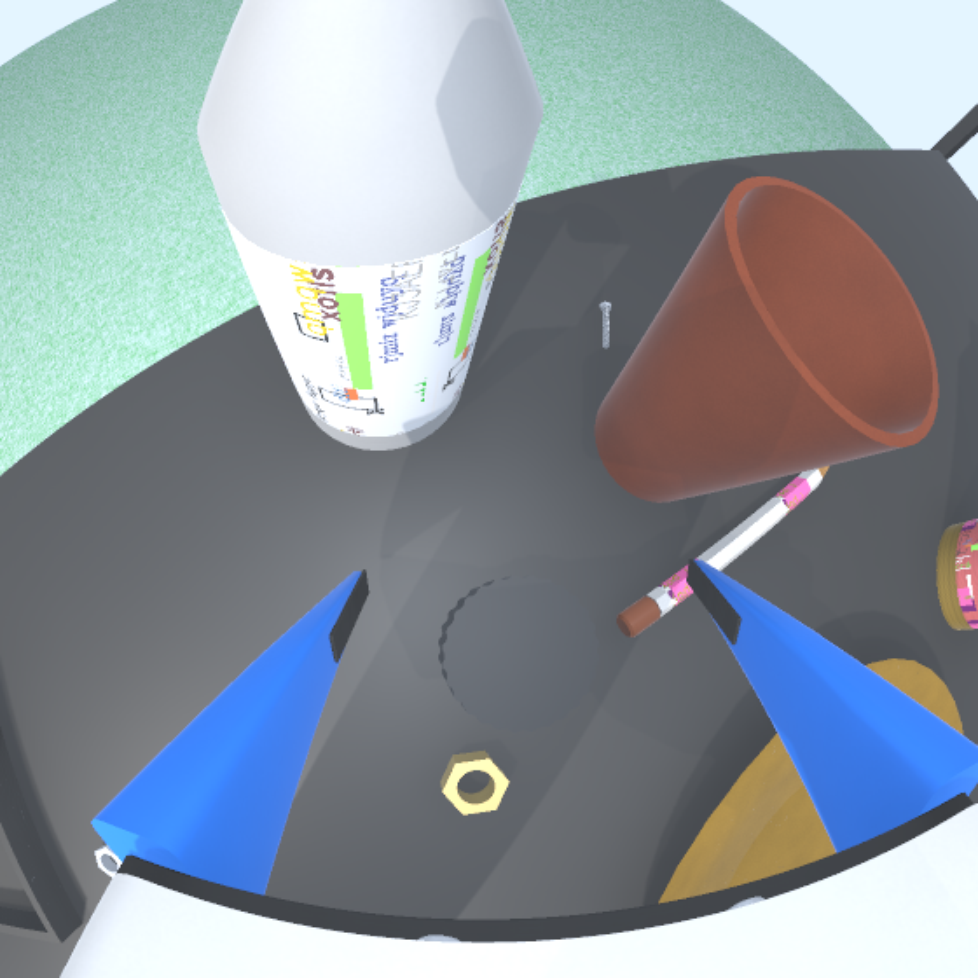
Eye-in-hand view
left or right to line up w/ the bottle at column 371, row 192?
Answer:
left
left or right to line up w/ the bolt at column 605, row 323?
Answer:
right
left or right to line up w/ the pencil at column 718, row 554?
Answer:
right
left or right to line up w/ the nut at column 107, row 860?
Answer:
left
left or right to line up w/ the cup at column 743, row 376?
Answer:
right
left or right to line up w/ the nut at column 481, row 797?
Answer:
left
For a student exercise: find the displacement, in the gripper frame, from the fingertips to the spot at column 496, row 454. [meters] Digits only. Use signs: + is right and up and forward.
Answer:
[-0.010, 0.028, 0.042]
